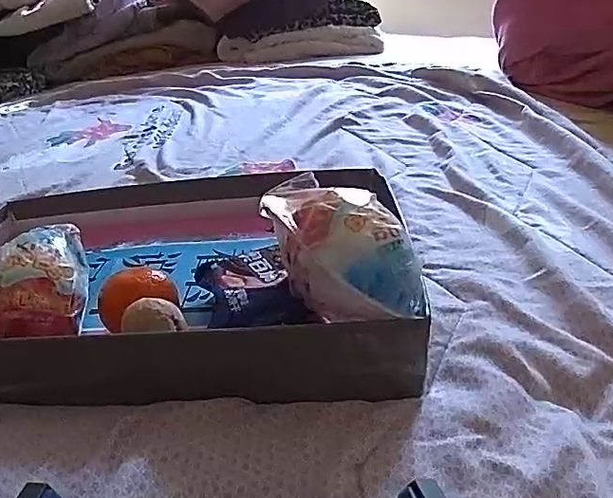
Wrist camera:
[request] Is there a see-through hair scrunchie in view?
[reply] Nope.
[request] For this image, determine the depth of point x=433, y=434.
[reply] ~210 millimeters.
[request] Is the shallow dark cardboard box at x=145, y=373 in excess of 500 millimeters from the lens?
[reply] Nope.
